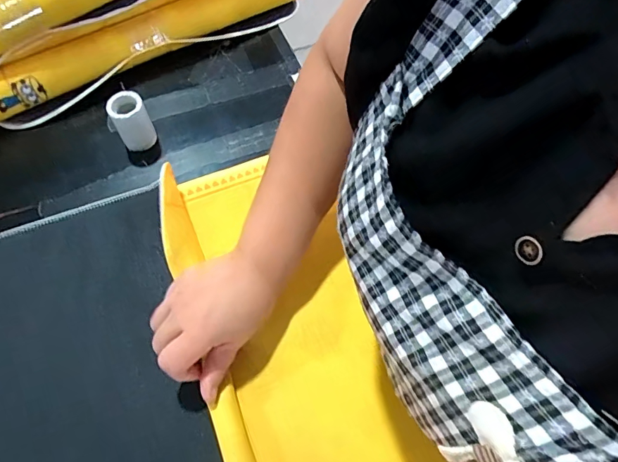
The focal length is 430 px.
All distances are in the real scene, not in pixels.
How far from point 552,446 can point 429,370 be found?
61mm

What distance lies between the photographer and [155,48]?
57.5 centimetres

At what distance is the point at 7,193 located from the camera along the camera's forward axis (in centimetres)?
49.5

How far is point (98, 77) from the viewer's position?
1.874ft

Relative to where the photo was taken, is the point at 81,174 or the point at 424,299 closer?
the point at 424,299

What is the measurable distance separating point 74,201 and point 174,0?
31.1 cm

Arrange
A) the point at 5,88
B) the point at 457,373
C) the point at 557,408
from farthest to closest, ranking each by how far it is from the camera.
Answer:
the point at 5,88 > the point at 457,373 > the point at 557,408

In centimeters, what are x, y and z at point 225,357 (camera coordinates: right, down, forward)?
(-7.1, 10.7, 36.8)

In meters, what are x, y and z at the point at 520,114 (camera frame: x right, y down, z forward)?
(0.089, -0.050, 0.187)

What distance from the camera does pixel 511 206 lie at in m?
0.201

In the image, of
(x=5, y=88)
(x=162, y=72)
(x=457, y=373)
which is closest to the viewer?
(x=457, y=373)

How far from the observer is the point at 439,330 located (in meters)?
0.228

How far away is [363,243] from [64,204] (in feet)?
1.348

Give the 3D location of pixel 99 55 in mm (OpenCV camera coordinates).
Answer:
(-286, -239, 565)

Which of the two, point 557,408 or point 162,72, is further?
point 162,72

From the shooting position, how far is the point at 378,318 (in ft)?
0.861

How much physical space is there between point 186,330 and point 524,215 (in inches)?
10.24

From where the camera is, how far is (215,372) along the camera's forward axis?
1.189ft

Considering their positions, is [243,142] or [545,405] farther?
[243,142]

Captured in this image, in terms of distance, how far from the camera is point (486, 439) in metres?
0.199

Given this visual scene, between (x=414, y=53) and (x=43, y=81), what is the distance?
50.8 cm

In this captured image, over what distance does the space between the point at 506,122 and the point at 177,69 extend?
20.89 inches

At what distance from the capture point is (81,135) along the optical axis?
0.557 metres
